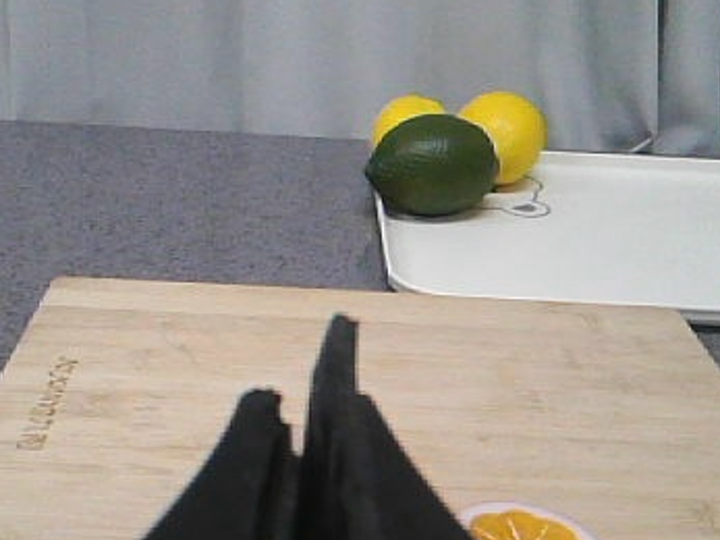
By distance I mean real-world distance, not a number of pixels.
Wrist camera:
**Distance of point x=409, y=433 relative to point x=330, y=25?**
46.9 centimeters

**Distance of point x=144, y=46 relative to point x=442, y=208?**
30.0 centimeters

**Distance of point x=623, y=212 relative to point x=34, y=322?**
42.8 centimeters

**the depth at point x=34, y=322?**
48.6 centimeters

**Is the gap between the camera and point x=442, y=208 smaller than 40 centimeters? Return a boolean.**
false

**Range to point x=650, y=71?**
83.0 centimeters

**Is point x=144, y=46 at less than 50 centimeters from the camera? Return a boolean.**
false

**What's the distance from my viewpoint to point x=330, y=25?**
81.1 centimeters

